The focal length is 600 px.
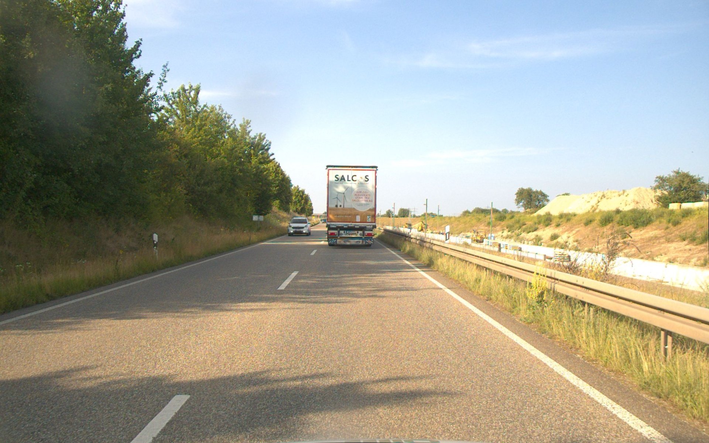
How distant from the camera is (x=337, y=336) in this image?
26.1ft

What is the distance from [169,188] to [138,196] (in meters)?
8.02

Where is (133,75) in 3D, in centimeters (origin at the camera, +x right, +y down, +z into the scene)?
(-957, -575, 2515)

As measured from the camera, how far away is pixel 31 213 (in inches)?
759

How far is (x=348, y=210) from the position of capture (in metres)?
29.5

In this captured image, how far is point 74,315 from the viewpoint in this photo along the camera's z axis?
959 centimetres

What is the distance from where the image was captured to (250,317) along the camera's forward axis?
9.30 m

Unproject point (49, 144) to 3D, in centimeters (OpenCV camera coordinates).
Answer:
(-1100, -246, 2111)

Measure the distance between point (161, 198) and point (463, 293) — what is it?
26255 millimetres

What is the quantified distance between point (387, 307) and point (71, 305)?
565 cm

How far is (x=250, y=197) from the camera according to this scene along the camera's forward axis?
65.3 meters

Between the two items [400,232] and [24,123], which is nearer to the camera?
[24,123]

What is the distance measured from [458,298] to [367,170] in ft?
60.7

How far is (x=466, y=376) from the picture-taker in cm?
594

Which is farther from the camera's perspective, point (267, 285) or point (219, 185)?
point (219, 185)

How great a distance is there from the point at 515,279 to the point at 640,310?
18.5ft

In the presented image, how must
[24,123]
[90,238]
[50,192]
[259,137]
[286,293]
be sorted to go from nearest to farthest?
[286,293] < [24,123] < [50,192] < [90,238] < [259,137]

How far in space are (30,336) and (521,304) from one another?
7.33 m

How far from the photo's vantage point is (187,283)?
14361 millimetres

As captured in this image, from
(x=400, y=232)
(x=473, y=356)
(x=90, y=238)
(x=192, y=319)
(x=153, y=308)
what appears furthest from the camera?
(x=400, y=232)

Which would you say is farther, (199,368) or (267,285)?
(267,285)

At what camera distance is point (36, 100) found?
16505 millimetres

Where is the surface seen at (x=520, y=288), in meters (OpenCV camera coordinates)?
(2.74, 1.14, 10.20)
